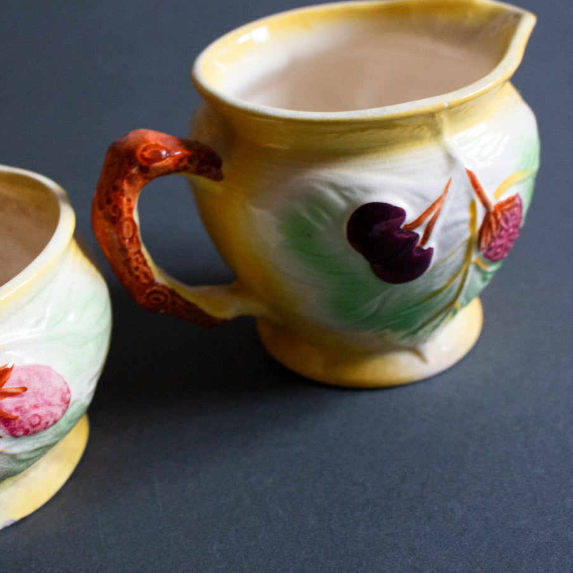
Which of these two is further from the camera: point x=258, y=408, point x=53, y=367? point x=258, y=408
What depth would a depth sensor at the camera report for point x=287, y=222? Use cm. 31.5 cm
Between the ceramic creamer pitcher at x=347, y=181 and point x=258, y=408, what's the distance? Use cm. 7.5 cm
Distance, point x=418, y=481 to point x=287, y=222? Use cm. 7.2 cm
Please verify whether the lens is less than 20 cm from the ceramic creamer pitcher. no
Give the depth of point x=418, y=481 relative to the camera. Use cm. 32.3 cm
